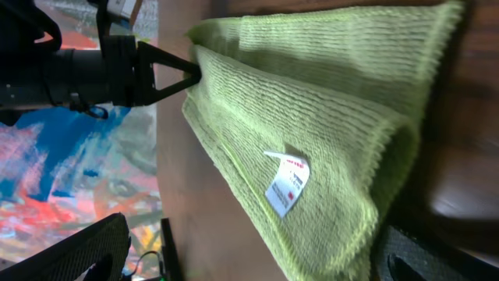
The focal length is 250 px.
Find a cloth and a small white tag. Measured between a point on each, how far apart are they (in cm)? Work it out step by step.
Cloth: at (310, 92), depth ~ 10.8 cm
Small white tag: at (283, 192), depth ~ 13.4 cm
Gap in the image plane ~ 4.9 cm
Depth gap = 13.4 - 10.8 = 2.6 cm
Total distance = sqrt(gap in the image plane**2 + depth gap**2) = sqrt(4.9**2 + 2.6**2) = 5.5 cm
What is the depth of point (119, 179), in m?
1.264
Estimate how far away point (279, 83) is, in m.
0.127
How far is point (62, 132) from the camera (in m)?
1.091
